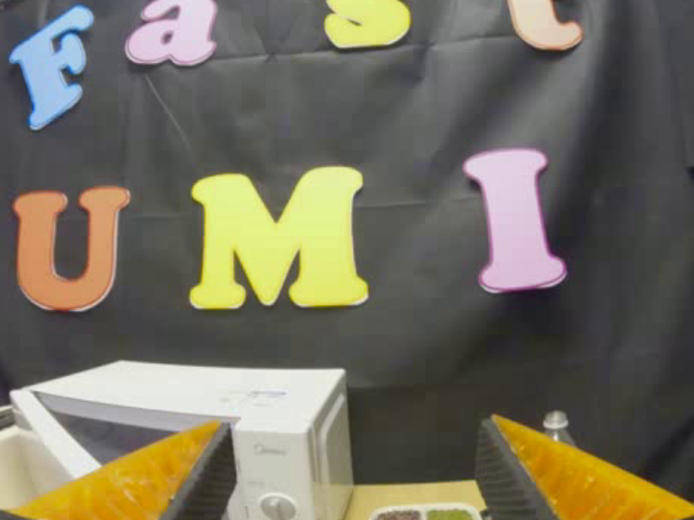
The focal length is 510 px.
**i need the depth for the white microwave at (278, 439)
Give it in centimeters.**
Around 49.5 centimeters.

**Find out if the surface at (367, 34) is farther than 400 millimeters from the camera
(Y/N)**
Y

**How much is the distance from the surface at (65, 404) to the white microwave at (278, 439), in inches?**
Just about 12.8 inches.

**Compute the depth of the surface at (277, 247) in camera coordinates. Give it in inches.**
The depth is 36.5 inches.

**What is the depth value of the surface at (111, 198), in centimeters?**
The camera is 94.0 centimeters from the surface at (111, 198).

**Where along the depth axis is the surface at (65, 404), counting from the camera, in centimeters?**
Approximately 57.4 centimeters.

